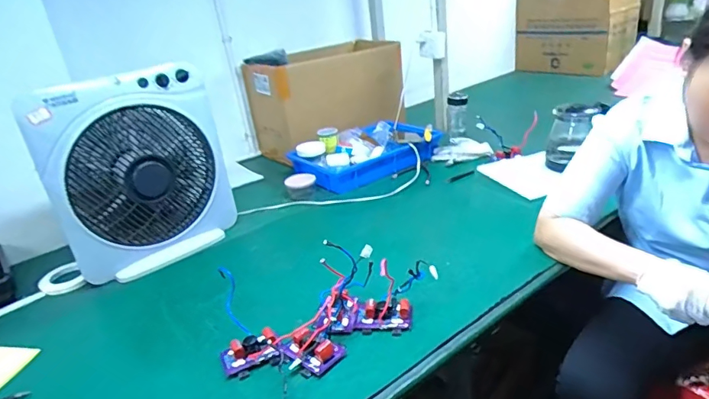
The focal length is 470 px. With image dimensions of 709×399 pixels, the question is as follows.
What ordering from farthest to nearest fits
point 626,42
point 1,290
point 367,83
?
point 626,42
point 367,83
point 1,290

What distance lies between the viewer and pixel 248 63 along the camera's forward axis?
5.444 ft

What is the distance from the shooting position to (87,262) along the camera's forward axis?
111.1cm

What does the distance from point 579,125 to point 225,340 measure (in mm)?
1054

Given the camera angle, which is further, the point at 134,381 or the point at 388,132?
the point at 388,132

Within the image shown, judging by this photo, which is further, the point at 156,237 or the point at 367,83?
the point at 367,83

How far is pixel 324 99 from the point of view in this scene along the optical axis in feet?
5.346

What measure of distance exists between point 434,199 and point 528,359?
0.513 m

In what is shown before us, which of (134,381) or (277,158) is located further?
(277,158)

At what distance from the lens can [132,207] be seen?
108.1cm

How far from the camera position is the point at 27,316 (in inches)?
39.43

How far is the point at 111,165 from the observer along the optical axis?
111.7cm

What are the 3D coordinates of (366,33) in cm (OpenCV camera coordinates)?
(5.4, -73.6, 206.7)

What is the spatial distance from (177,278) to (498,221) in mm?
783

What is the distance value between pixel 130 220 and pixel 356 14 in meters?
1.353

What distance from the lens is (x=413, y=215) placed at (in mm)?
1276

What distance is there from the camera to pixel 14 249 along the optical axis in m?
1.259

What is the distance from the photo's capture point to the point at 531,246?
1.013m

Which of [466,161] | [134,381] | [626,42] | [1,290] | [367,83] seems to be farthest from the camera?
[626,42]

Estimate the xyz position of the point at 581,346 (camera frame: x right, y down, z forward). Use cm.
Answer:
(45.0, 29.2, 91.6)

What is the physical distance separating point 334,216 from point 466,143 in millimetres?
565

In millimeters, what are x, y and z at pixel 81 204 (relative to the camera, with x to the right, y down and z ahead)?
(-610, 10, 1056)

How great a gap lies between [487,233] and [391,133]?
0.650m
